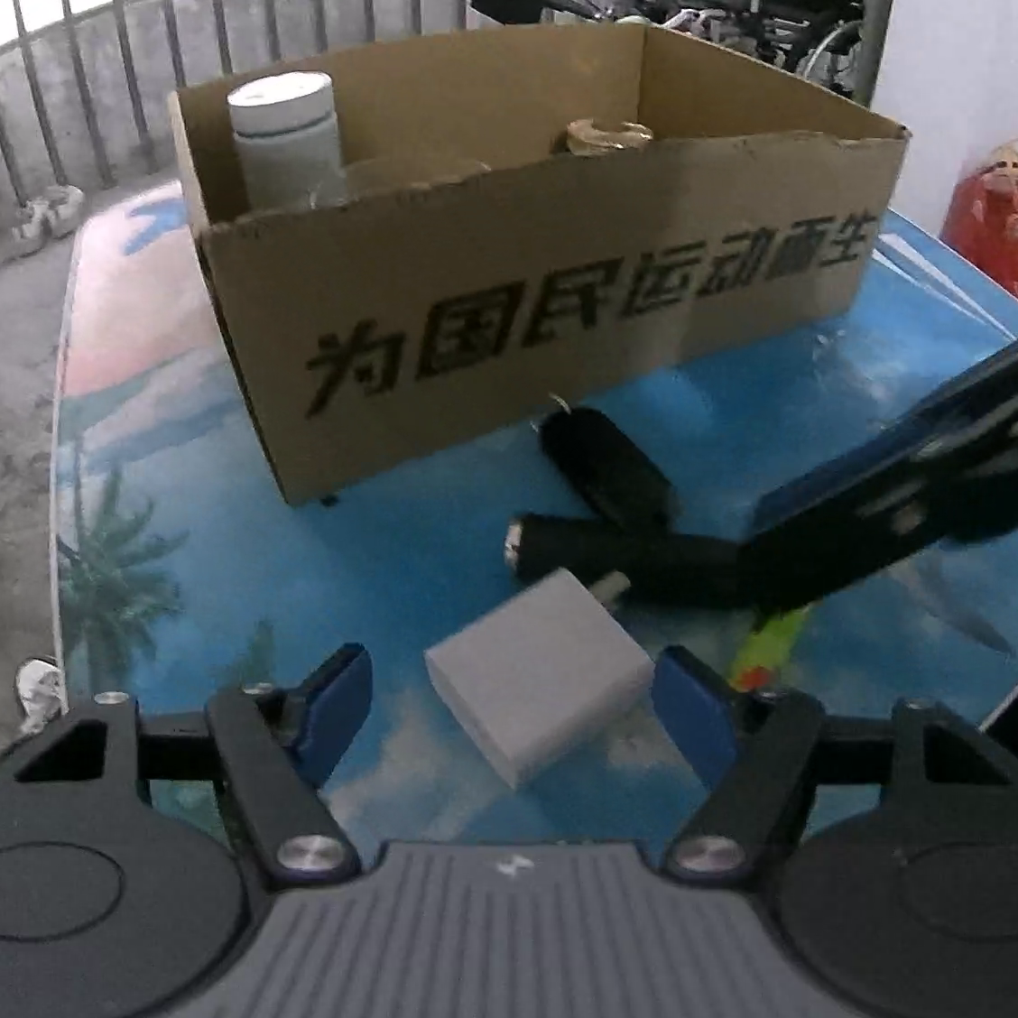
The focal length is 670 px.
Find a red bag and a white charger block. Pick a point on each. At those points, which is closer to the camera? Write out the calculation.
Red bag: at (1007, 228), depth: about 94.7 cm
White charger block: at (538, 698), depth: about 16.9 cm
Compare the depths: 16.9 < 94.7
Closer: white charger block
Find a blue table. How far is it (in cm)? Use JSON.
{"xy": [163, 535], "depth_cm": 23.5}
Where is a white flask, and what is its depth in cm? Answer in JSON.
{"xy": [285, 138], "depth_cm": 27.0}
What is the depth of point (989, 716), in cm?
18.4
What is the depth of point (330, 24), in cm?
165.7
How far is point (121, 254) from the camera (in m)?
0.387
